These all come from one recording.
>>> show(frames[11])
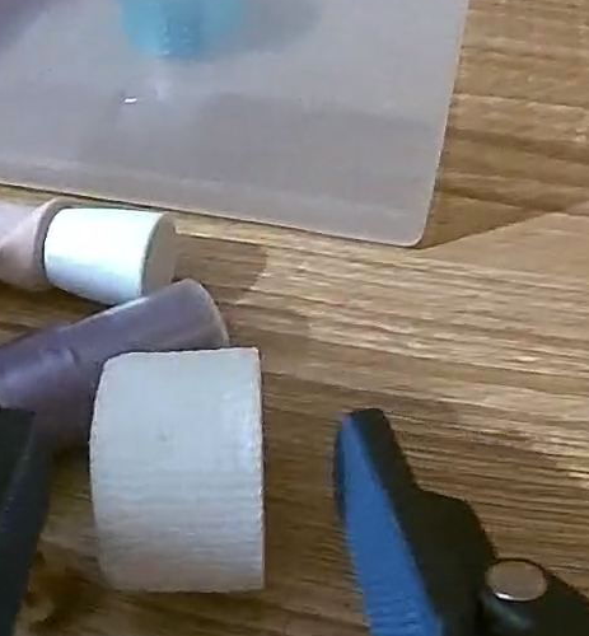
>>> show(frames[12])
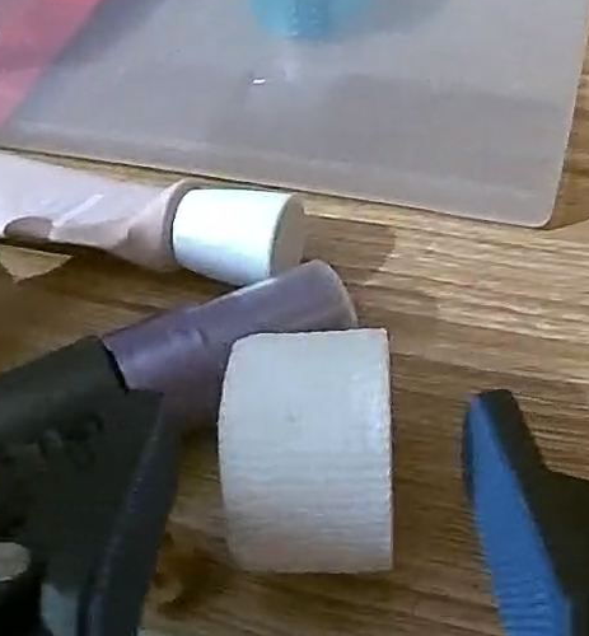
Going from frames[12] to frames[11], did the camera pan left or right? right
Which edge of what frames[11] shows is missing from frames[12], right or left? right
